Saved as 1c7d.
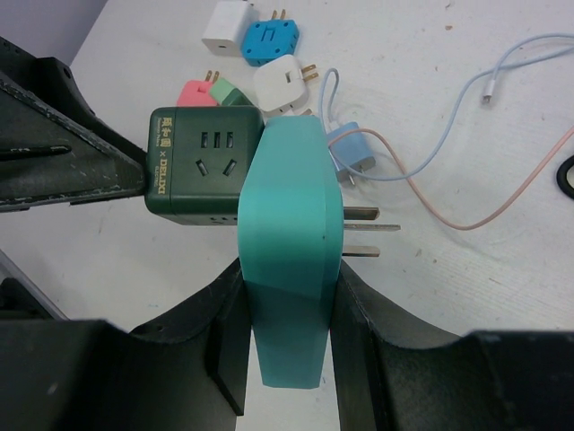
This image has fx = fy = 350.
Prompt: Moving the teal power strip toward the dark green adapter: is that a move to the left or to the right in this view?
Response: Left

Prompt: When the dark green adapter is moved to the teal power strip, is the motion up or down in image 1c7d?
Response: Down

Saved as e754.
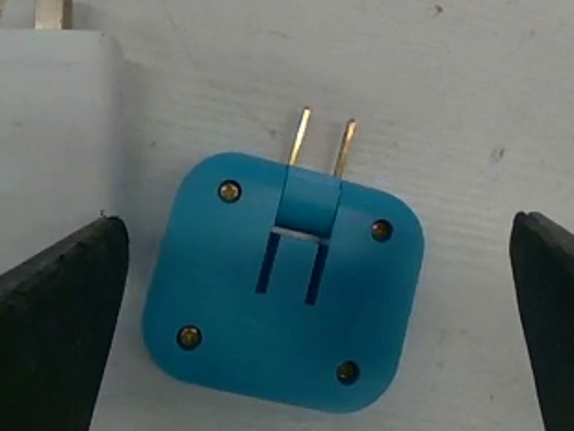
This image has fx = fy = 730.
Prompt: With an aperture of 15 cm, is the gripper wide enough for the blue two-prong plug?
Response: Yes

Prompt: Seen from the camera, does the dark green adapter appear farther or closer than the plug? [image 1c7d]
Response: Closer

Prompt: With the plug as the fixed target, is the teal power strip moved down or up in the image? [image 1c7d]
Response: Up

